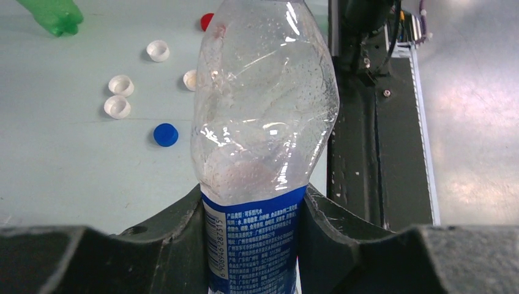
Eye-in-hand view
### If the photo were rotated a quarter turn clockwise, would the green bottle near <56, 13> end up nearer the top or bottom?
top

### Would a gripper moving from the white bottle cap near <157, 49> to the green bottle near <56, 13> need to go rightward in the frame?
no

### After a quarter turn clockwise of the image, which of the blue cap near <164, 133> or the green bottle near <56, 13> lies closer to the left edge?
the blue cap

### If only the right half of the picture were blacked out, would the blue cap near <164, 133> be mostly blacked out too?
no

